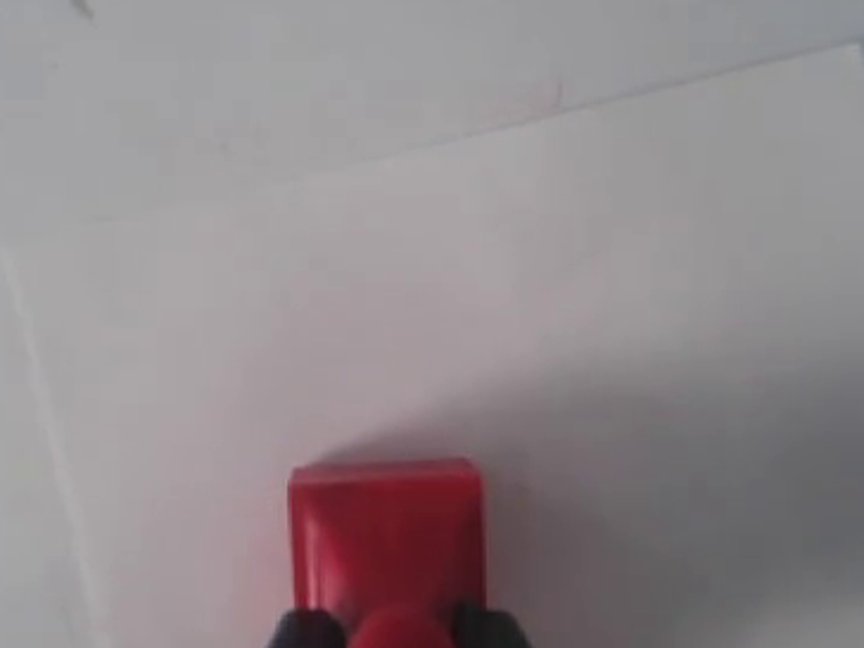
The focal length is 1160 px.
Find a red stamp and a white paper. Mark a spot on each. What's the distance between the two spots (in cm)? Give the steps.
Red stamp: at (385, 537), depth ≈ 11.2 cm
White paper: at (694, 347), depth ≈ 13.0 cm
Difference in the image plane ≈ 3.9 cm
Depth difference = 13.0 − 11.2 = 1.8 cm
Total distance = √(difference in the image plane² + depth difference²) = √(3.9² + 1.8²) = 4.3 cm
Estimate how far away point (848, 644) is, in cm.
13.3
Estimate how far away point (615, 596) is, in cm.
13.1
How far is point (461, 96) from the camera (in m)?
0.13
